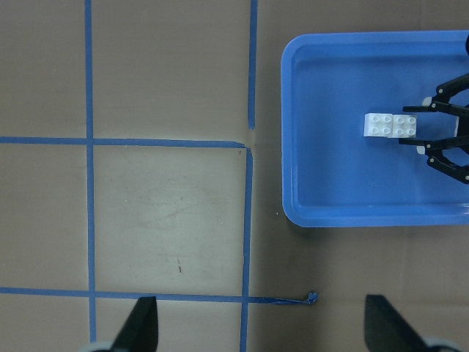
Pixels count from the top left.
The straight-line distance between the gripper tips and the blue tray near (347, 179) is 38 cm.
